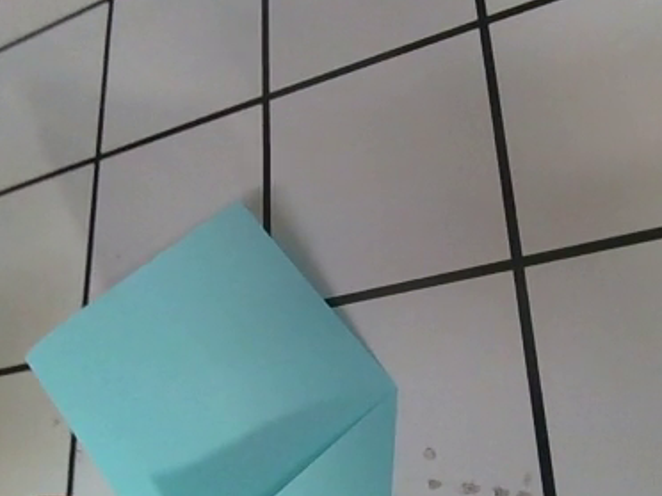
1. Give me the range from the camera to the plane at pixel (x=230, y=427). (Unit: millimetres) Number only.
247
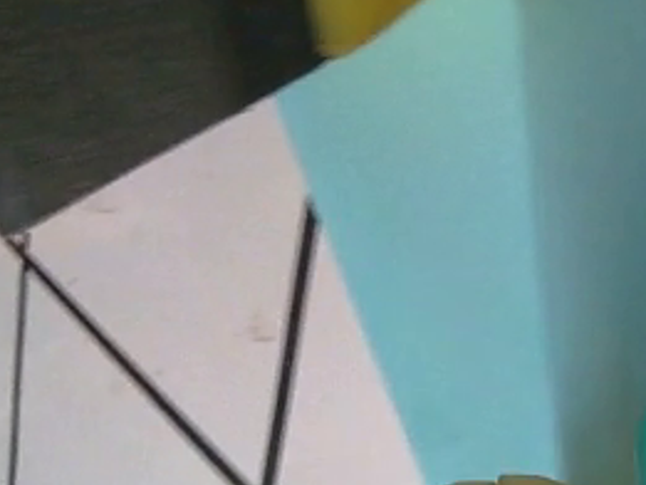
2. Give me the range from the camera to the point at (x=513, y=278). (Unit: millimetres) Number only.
114
